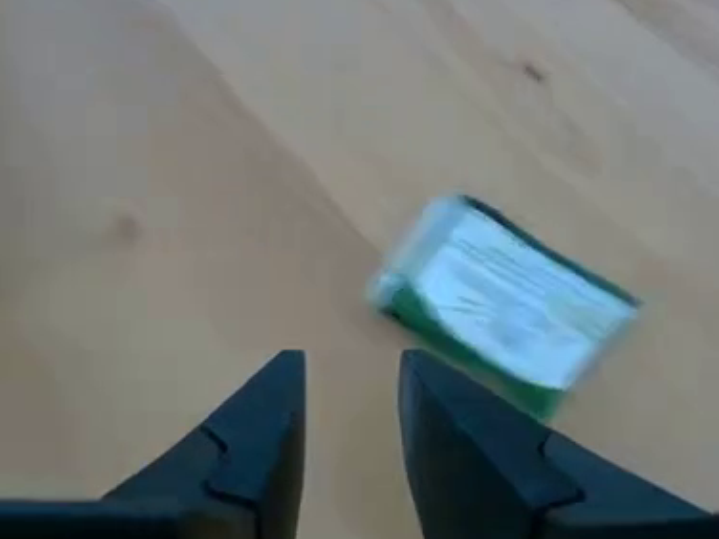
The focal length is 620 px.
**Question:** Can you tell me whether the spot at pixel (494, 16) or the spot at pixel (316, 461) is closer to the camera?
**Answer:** That's the spot at pixel (316, 461).

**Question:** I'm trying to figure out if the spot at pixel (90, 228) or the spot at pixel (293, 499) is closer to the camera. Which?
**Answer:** The spot at pixel (293, 499) sits closer.

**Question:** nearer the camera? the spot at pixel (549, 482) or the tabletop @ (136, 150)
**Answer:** Closer: the spot at pixel (549, 482)

